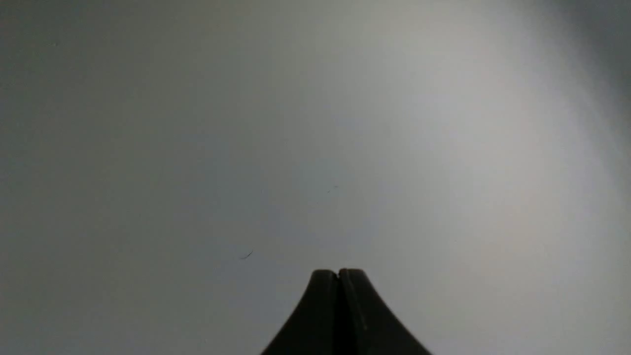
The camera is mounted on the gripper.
hey which is further back, point (141, 248) or point (417, 160)

Point (417, 160)

How far away from the viewer does point (130, 337) sit (centimetres)?

Approximately 48.4 centimeters

How far does the camera sit from point (417, 241) (centimetres)?

Approximately 59.7 centimeters

Which one's further back, point (17, 302) or point (559, 271)?

Point (559, 271)

Distance from point (59, 160) to point (17, 302) (centimetres)?

Approximately 17.2 centimeters

Could you work out the distance between point (130, 337) and point (559, 271) (centimetres)?

Approximately 55.4 centimeters

Based on this photo, what's the distance between point (417, 241) and point (417, 160) (centimetres)?

Approximately 12.3 centimeters

Guess how far point (59, 160) is from the lens. Report lengths in centimetres.

Approximately 55.1 centimeters

